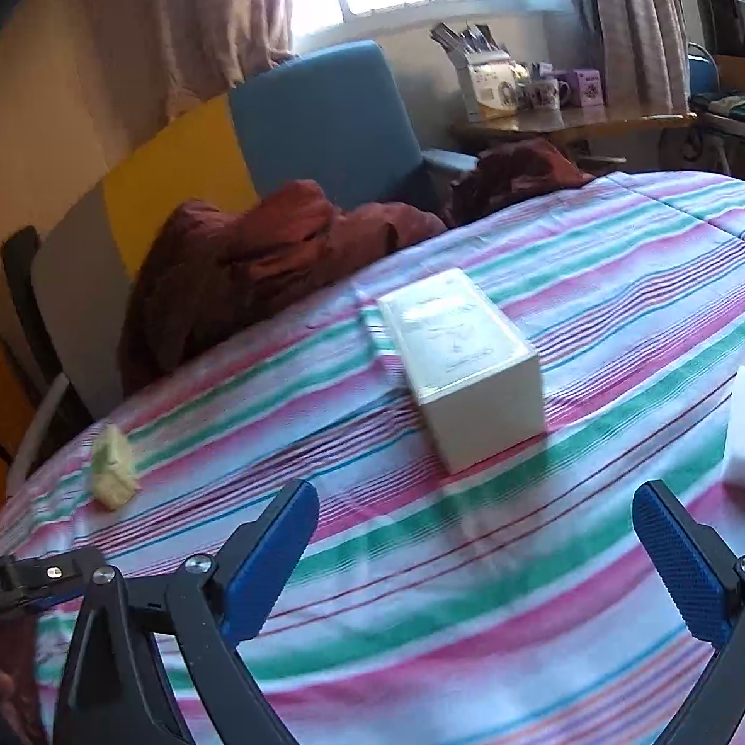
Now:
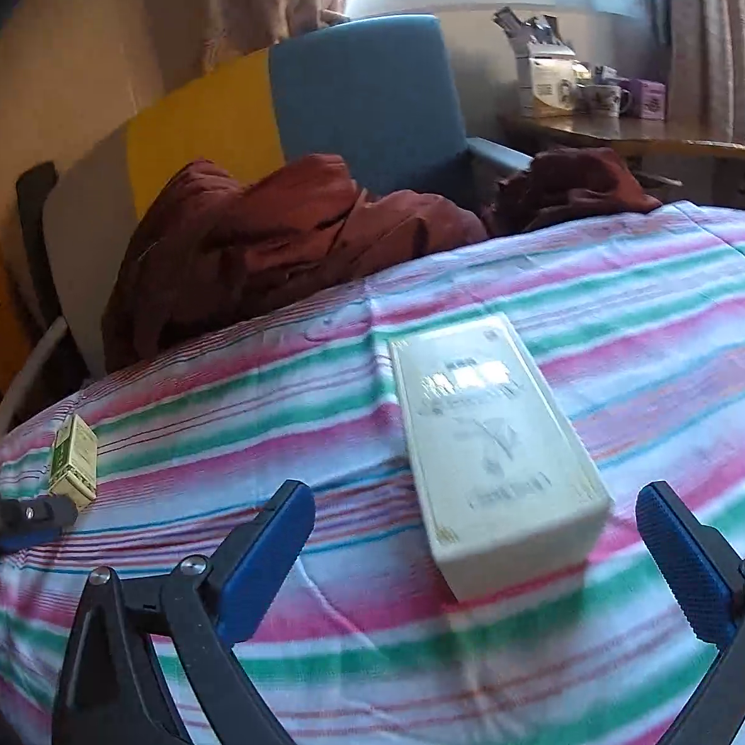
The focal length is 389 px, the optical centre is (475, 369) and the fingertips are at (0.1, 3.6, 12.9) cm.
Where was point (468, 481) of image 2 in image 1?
[442, 361]
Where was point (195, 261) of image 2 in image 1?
[208, 278]
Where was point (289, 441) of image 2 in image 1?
[308, 398]
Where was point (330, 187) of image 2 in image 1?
[312, 206]
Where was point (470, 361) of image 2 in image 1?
[436, 298]
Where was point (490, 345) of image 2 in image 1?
[451, 287]
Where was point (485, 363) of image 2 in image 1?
[447, 296]
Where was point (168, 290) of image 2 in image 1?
[185, 306]
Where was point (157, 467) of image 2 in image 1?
[192, 449]
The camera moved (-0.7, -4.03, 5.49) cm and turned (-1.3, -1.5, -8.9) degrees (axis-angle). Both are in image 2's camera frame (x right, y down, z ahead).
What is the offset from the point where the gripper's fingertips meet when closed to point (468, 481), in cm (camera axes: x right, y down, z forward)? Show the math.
In image 1: (442, 361)
Lens distortion: small
Corrected for the turn = (442, 361) rotated by (1.3, 1.5, 8.9) degrees = (454, 348)
Disparity in y = 348 − 481 = -133 px
Pixels from centre = 348 − 369 = -21 px
Depth = (focal length × move down − pixels from centre × move ahead) ÷ disparity = (389 × (-4.03) − (-21) × 5.49) ÷ (-133) = (-1567.67 − (-115.29)) ÷ (-133) = -1452.38 ÷ (-133) = 10.9 cm
Right of the camera = (x − centre x) × depth ÷ focal length = (468 − 475) × 10.9 ÷ 389 = -0.2 cm
Down from the camera = (y − centre y) × depth ÷ focal length = (481 − 369) × 10.9 ÷ 389 = 3.1 cm
Offset = (right, down, depth) − fingertips = (-0.2, 3.1, 10.9) − (0.1, 3.6, 12.9) = (-0.3, -0.5, -2.0) cm
Between the fingers? yes
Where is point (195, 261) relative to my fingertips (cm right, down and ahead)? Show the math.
In image 1: (208, 278)
Lens distortion: too large to triangulate
Depth by eye ≈ 20.8 cm
Right of the camera ≈ -19.2 cm
Down from the camera ≈ -7.4 cm
Offset = (right, down, depth) − fingertips = (-19.2, -7.4, 20.8) − (0.1, 3.6, 12.9) = (-19.3, -11.0, 7.9) cm
Between the fingers? no
